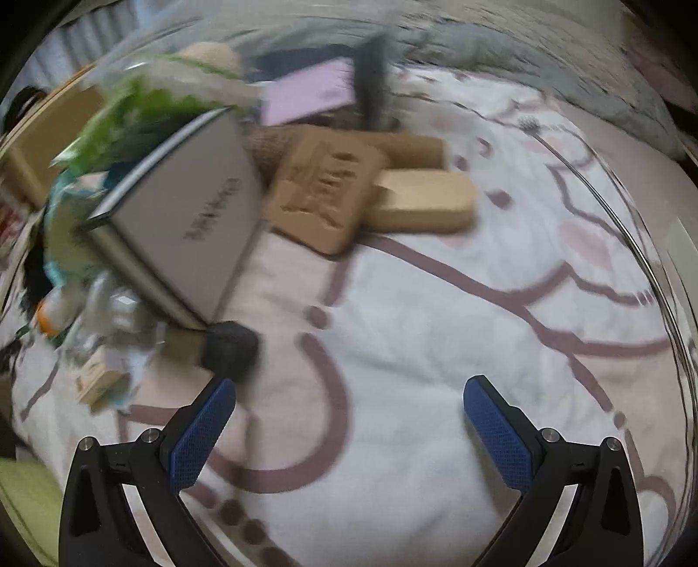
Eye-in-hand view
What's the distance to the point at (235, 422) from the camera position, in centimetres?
~11.6 cm
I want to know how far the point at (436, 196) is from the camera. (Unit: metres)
~0.152 m
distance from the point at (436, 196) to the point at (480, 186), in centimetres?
~6.8 cm
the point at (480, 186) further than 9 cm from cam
Yes
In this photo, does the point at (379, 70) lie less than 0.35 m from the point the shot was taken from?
Yes
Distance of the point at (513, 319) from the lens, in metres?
~0.130 m
